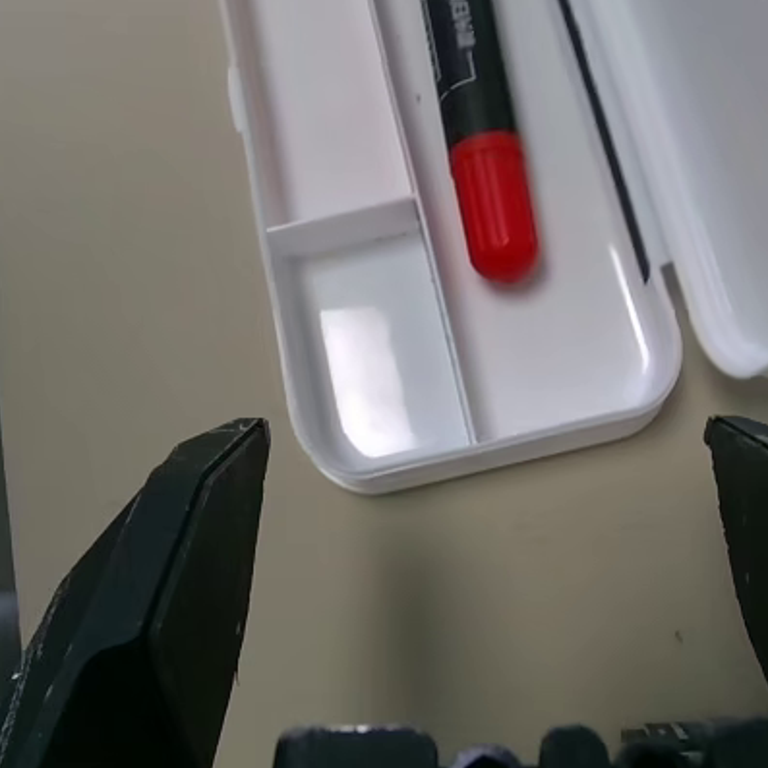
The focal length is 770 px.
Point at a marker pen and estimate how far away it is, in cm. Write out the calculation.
Position in the image: (469, 72)
Edges: (442, 113), (509, 101)
Span in the image = √((509 − 442)² + (113 − 101)²) = 68 px
Physical span ≈ 1.6 cm
Distance = focal length × physical span / span in the image = 770 × 1.6 / 68 = 18.1 cm
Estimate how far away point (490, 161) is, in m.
0.173
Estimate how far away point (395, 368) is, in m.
0.175
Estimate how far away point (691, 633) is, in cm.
15.7
